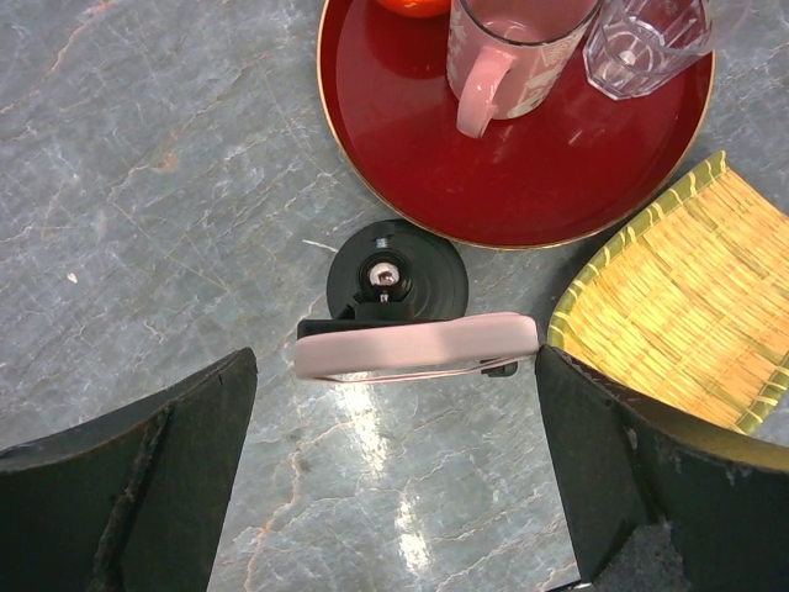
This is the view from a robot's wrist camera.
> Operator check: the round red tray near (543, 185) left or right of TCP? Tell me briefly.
The round red tray? right.
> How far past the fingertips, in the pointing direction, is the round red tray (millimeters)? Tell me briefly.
About 233 mm.
